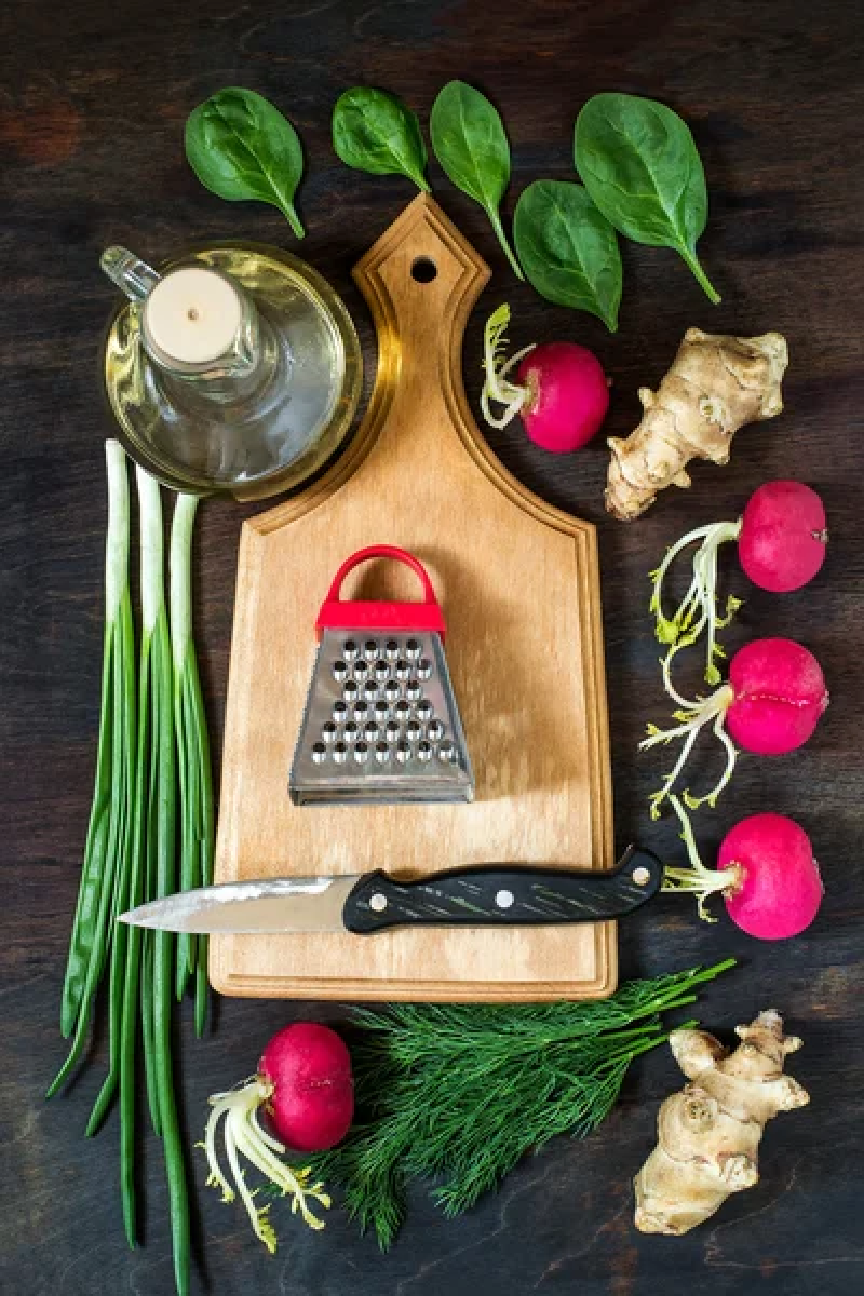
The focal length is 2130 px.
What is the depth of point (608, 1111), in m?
0.81
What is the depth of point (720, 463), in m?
0.81
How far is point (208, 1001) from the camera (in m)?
0.82
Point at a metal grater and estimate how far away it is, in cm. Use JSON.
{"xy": [381, 703], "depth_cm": 78.4}
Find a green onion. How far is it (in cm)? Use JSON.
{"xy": [106, 791], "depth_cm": 82.6}
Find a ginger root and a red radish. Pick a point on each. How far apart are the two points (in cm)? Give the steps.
Ginger root: at (716, 1124), depth ≈ 78.3 cm
Red radish: at (294, 1115), depth ≈ 78.3 cm
Difference in the image plane ≈ 15.5 cm
Depth difference = 78.3 − 78.3 = 0.0 cm
Distance = √(difference in the image plane² + depth difference²) = √(15.5² + 0.0²) = 15.5 cm
